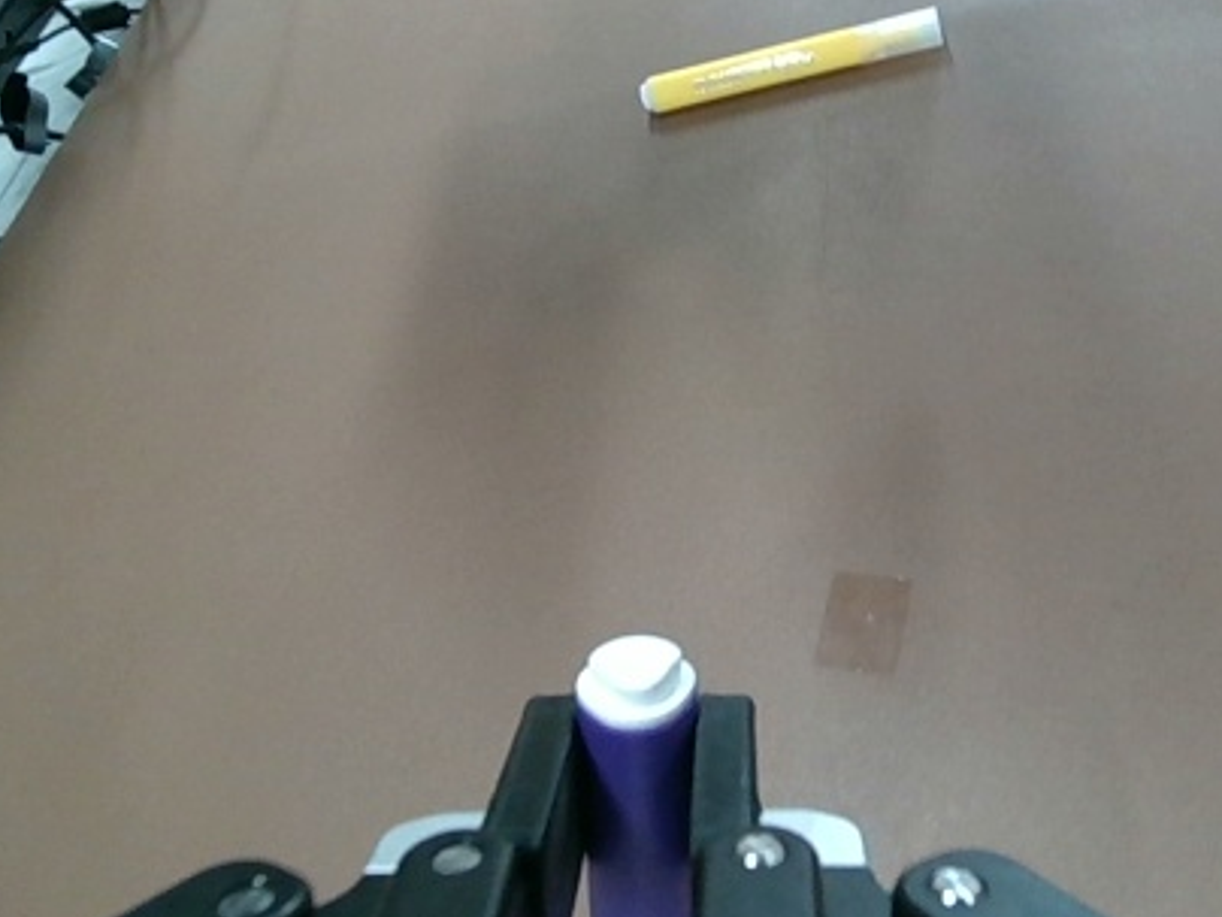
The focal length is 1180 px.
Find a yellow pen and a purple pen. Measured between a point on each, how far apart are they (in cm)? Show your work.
Yellow pen: at (908, 34), depth ≈ 49.3 cm
Purple pen: at (633, 685), depth ≈ 14.8 cm
Difference across the image ≈ 19.1 cm
Depth difference = 49.3 − 14.8 = 34.5 cm
Straight-line distance = √(difference across the image² + depth difference²) = √(19.1² + 34.5²) = 39.4 cm
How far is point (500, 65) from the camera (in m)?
0.59
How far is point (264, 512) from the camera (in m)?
0.44
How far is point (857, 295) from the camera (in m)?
0.42
